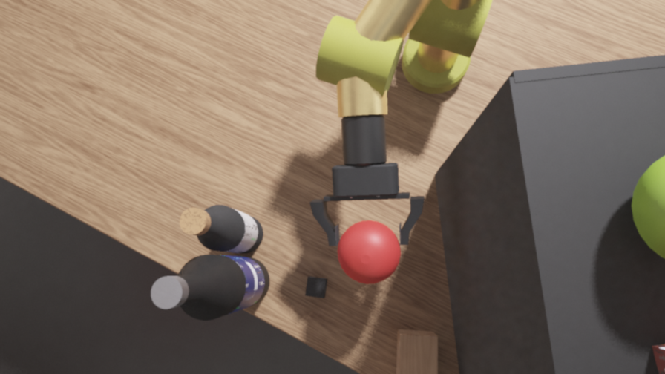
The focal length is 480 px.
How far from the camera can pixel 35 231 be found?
4.679 ft

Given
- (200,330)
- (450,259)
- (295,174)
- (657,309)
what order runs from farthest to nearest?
(200,330), (295,174), (450,259), (657,309)

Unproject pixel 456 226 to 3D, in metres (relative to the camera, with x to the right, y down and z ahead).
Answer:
(0.160, 0.051, 0.616)

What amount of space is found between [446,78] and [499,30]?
13.8 cm

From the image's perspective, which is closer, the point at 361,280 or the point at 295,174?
the point at 361,280

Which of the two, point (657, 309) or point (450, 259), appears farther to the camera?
point (450, 259)

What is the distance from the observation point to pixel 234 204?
765 mm

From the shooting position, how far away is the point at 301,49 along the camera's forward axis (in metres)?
0.80

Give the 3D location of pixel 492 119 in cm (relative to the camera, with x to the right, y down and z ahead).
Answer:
(13.9, -5.8, 41.5)

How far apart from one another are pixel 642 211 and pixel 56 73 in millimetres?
874

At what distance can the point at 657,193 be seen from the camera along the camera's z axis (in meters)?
0.29

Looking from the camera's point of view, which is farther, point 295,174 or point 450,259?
point 295,174

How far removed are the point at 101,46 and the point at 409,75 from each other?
1.733 feet

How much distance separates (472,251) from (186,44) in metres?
0.58

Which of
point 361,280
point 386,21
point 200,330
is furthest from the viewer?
point 200,330

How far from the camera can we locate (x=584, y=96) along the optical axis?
0.36 meters

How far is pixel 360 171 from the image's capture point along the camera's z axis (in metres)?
0.58

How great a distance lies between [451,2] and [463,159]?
0.20 metres

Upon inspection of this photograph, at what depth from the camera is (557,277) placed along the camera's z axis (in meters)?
0.34

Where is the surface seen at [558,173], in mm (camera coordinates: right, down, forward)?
(164, -10, 348)

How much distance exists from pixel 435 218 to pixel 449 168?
5.26 inches

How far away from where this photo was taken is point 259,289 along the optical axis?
2.203 ft

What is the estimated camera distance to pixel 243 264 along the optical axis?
62.1 cm
